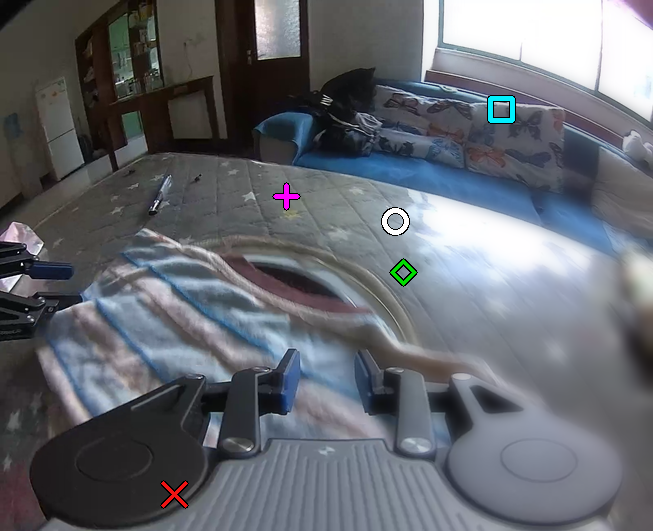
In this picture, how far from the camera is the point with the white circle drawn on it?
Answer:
~0.352 m
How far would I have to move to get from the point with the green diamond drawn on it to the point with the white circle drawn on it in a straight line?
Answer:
~0.092 m
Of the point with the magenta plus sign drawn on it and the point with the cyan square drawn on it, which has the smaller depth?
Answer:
the point with the magenta plus sign drawn on it
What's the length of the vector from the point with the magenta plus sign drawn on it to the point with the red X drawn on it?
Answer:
~0.396 m
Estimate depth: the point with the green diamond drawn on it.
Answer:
~0.285 m
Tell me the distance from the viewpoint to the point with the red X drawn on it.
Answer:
~0.040 m
